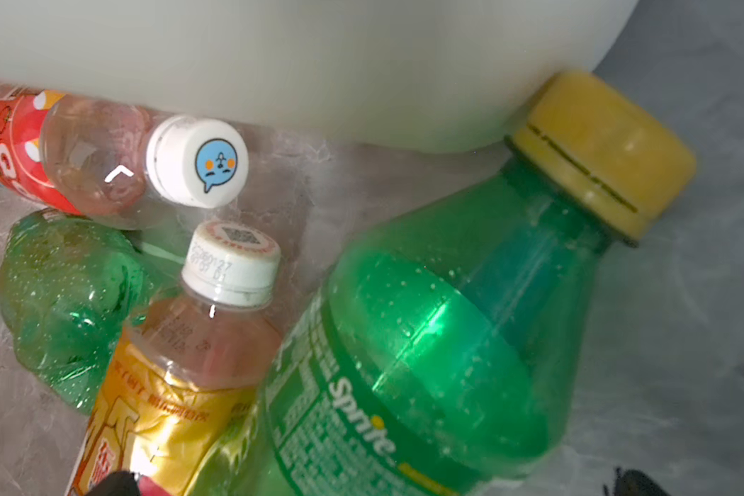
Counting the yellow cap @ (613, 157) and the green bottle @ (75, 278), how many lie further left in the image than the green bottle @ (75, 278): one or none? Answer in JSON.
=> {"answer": "none"}
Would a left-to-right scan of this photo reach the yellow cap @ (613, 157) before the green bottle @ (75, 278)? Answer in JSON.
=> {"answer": "no"}
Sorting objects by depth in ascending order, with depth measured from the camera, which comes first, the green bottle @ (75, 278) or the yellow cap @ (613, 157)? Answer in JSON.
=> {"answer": "the yellow cap"}
